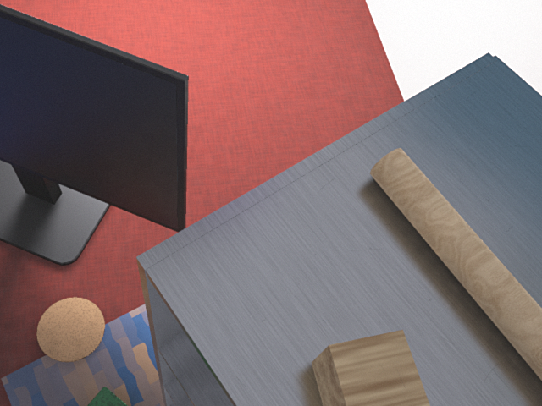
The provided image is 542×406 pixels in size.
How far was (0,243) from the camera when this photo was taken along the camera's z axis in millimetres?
854

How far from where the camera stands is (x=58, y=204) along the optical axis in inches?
35.09

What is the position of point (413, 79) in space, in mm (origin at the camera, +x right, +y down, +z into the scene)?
(290, -251, 1088)

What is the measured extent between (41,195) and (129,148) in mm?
338

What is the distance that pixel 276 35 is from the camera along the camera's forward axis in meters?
1.17

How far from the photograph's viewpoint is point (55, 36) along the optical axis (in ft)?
1.64

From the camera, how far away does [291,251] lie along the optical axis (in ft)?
1.02

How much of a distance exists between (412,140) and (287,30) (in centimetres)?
89.2

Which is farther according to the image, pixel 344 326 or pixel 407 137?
pixel 407 137

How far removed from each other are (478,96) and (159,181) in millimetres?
404

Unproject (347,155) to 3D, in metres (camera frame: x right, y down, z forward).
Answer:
(0.050, -0.031, 0.349)

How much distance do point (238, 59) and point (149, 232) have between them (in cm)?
44.0

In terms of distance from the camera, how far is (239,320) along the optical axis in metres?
0.28

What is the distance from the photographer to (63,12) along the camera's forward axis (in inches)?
43.89

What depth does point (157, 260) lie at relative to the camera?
29.4cm

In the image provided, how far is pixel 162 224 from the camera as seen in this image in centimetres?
77.5

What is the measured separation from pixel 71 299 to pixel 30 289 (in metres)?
0.07

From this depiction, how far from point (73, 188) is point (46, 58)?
0.933 ft

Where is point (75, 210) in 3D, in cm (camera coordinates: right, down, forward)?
(-33.3, 1.2, 89.1)
